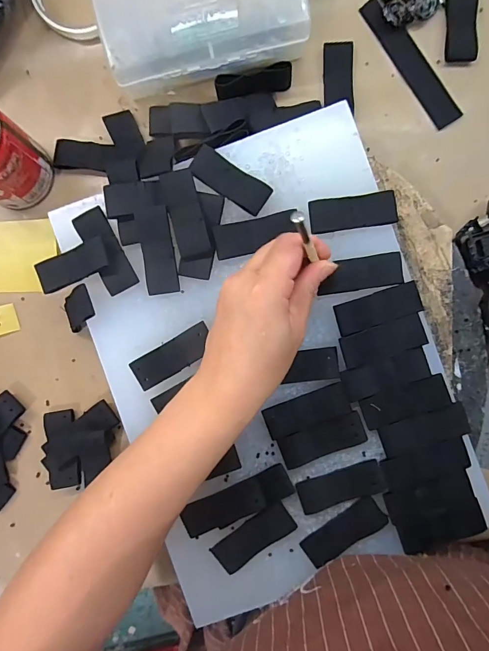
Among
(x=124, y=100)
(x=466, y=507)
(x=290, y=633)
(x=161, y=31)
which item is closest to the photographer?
(x=290, y=633)

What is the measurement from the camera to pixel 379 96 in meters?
0.336

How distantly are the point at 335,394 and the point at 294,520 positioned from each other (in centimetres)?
10.6

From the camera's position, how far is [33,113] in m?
0.357

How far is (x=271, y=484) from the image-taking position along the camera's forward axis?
0.928 feet

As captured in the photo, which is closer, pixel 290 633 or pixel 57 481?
pixel 290 633

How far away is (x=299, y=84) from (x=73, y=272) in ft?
0.851

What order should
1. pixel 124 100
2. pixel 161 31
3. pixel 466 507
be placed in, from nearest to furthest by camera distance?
pixel 466 507, pixel 161 31, pixel 124 100

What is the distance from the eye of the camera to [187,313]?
0.300 m

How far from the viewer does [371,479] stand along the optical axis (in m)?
0.278

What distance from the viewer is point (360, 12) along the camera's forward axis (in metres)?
0.339

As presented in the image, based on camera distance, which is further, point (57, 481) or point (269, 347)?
point (57, 481)

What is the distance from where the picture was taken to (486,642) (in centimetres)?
17.2

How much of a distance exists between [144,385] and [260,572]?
0.572ft

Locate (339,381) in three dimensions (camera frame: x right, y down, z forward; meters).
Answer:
(0.075, 0.044, 0.285)

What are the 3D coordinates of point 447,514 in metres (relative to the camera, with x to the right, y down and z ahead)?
(0.156, 0.146, 0.272)

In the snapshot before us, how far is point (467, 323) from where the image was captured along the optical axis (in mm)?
304

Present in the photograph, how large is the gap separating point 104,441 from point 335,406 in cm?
19.6

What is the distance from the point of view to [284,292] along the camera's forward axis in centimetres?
22.6

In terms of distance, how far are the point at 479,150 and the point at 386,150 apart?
0.081 metres

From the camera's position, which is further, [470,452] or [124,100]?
[124,100]

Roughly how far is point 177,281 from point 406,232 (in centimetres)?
19.6

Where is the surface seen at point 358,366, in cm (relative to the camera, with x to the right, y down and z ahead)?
(8.9, 3.2, 28.1)
